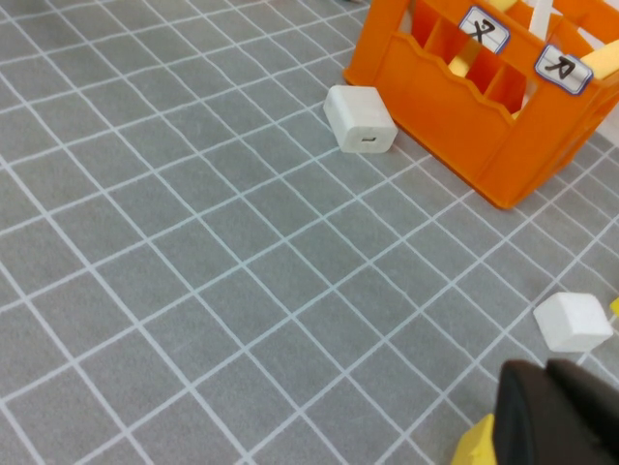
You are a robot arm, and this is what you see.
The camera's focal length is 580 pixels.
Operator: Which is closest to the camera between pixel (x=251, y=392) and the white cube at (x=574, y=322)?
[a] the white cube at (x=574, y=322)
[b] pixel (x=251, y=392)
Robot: b
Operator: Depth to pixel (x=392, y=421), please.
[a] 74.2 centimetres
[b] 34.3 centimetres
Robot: b
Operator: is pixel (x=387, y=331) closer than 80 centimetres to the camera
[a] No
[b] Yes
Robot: b
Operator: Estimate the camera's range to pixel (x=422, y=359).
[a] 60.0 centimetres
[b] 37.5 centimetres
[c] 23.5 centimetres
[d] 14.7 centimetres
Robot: b
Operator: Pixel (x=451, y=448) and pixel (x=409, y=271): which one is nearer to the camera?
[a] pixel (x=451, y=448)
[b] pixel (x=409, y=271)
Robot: a
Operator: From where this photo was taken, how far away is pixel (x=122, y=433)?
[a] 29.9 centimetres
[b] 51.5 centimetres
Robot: a
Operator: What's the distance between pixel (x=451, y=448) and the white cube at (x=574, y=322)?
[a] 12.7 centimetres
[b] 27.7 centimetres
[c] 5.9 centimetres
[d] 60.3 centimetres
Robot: a
